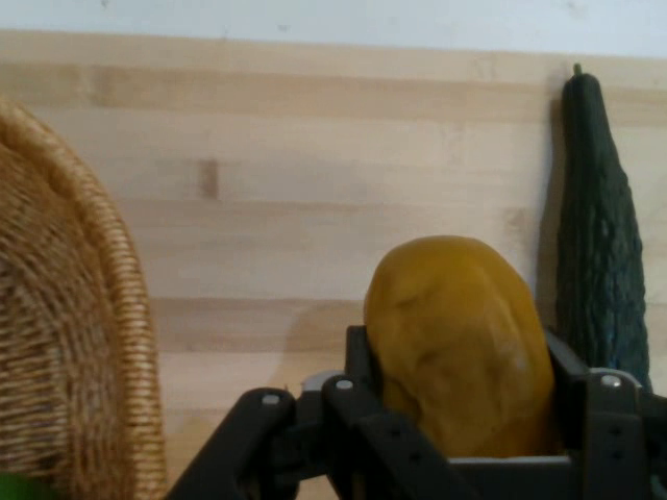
What's the camera depth reading for the yellow fruit at column 459, row 343? Round it.
=> Around 0.15 m.
what depth is the spot at column 16, row 206 at
Round it.
=> Around 0.25 m.
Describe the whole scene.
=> A black gripper is holding a rounded, yellowish-brown object that looks like a fruit above a light wooden surface. A long, dark green vegetable resembling a cucumber lies on the right, and part of a woven basket is visible on the left.
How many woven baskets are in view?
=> There is one woven basket in view.
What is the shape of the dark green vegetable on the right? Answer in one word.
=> Elongated
Which sits in front relative to the camera, the spot at column 250, row 409 or the spot at column 548, row 55?
=> The spot at column 250, row 409.
